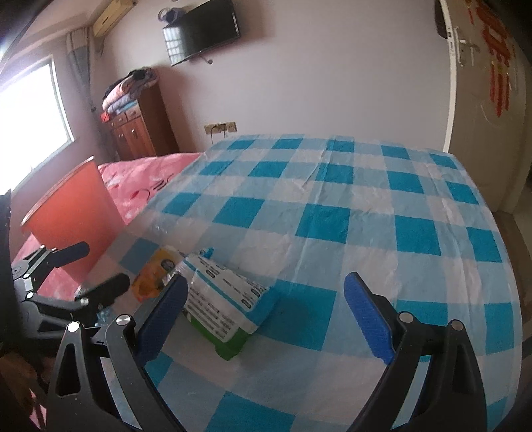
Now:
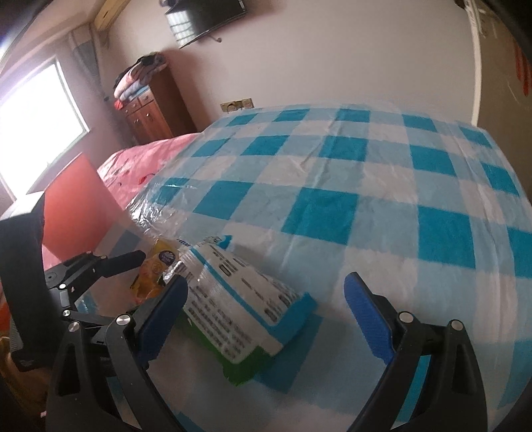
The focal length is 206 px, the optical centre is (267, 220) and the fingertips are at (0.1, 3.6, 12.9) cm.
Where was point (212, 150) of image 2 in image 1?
[219, 170]
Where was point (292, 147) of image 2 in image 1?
[292, 171]
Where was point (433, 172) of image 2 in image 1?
[405, 191]
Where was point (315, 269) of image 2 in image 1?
[325, 261]
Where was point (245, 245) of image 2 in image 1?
[266, 247]
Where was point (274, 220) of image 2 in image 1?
[288, 227]
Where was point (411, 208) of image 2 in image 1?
[389, 217]
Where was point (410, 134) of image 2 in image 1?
[387, 162]
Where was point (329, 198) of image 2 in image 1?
[328, 212]
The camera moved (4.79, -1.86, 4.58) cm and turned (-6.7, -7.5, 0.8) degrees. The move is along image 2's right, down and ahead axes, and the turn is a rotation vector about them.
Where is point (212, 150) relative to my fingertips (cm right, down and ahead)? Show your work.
Same point in image 1: (219, 170)
Lens distortion: small
With the camera's turn undone = (219, 170) rotated by (6.7, 7.5, -0.8) degrees = (245, 146)
Parallax in x = 245 - 212 = 33 px
Pixels from centre = 245 - 267 = -22 px
Depth = (focal length × move right - pixels from centre × move ahead) / parallax = (206 × 4.79 - (-22) × 4.58) / 33 = (986.74 - (-100.76)) / 33 = 1087.5 / 33 = 33.0 cm
Right of the camera ≈ -9.5 cm
Down from the camera ≈ -12.1 cm
Offset = (right, down, depth) - fingertips = (-9.5, -12.1, 33.0) - (0.1, 3.6, 12.9) = (-9.6, -15.7, 20.1) cm
Between the fingers? no
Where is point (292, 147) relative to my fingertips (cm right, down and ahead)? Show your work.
Same point in image 1: (292, 171)
Lens distortion: small
With the camera's turn undone = (292, 171) rotated by (6.7, 7.5, -0.8) degrees = (321, 142)
Parallax in x = 321 - 292 = 29 px
Pixels from centre = 321 - 267 = 54 px
Depth = (focal length × move right - pixels from centre × move ahead) / parallax = (206 × 4.79 - 54 × 4.58) / 29 = (986.74 - 247.32) / 29 = 739.42 / 29 = 25.5 cm
Right of the camera ≈ 3.1 cm
Down from the camera ≈ -9.5 cm
Offset = (right, down, depth) - fingertips = (3.1, -9.5, 25.5) - (0.1, 3.6, 12.9) = (3.0, -13.1, 12.6) cm
Between the fingers? no
